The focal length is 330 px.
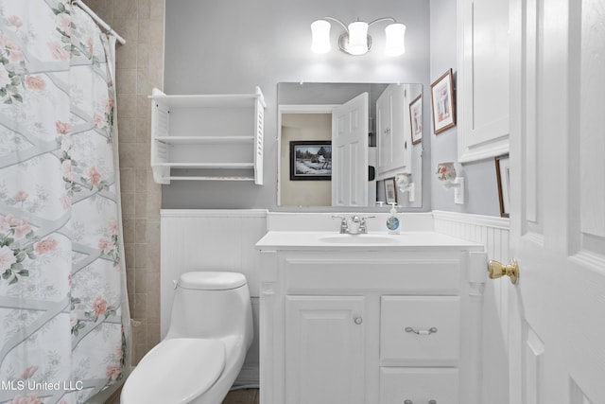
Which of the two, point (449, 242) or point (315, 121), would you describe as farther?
point (315, 121)

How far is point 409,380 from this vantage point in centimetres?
133

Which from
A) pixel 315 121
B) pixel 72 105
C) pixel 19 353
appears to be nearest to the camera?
pixel 19 353

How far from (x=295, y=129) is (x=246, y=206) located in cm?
53

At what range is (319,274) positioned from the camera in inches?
52.9

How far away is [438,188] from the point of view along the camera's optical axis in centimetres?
184

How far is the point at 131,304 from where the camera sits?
1.95 metres

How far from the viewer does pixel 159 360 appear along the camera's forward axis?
1.33 m

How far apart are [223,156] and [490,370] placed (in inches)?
64.5

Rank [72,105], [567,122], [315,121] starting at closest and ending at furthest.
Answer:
[567,122] < [72,105] < [315,121]

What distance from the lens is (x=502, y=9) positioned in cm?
118

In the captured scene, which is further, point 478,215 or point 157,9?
point 157,9

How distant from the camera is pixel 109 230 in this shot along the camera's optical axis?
1711 millimetres

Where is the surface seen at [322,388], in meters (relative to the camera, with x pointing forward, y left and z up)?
(1.34, -0.08, -0.75)

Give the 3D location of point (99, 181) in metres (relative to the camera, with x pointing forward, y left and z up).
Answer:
(1.66, 1.01, 0.10)

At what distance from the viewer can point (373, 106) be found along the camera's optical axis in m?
1.91

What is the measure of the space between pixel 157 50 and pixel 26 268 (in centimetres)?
137

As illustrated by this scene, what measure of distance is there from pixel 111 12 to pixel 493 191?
225cm

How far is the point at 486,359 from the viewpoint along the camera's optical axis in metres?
1.30

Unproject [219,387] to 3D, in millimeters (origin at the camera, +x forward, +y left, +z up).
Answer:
(1271, 315, -706)

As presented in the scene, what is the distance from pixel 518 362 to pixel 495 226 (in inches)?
26.3

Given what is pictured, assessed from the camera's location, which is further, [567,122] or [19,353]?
[19,353]

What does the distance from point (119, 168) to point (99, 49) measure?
63 centimetres
